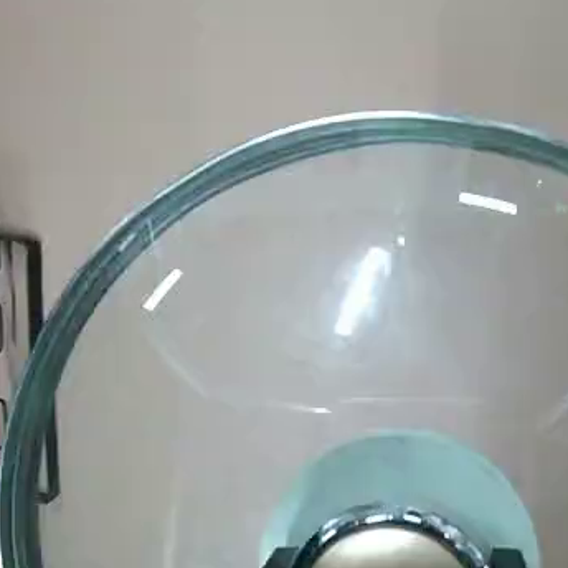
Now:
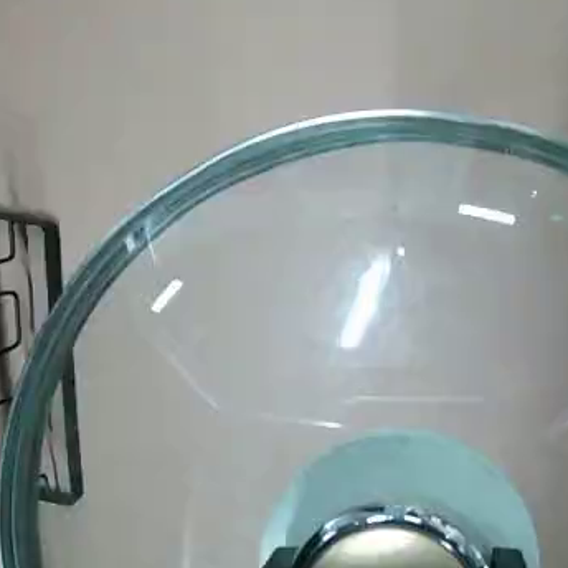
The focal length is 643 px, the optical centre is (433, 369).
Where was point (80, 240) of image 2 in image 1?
[65, 250]
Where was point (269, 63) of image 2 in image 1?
[233, 100]
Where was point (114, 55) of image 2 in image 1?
[95, 90]
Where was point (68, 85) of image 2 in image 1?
[53, 116]
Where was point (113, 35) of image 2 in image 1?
[94, 73]
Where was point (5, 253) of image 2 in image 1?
out of view
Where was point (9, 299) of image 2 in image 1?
out of view
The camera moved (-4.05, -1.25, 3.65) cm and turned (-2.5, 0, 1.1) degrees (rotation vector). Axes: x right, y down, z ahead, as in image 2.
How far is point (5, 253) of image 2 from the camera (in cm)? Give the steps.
Match in image 1: out of view, so can't triangulate
Depth ~ 45.2 cm
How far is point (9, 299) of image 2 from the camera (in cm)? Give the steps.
Match in image 1: out of view, so can't triangulate
Depth ~ 46.4 cm
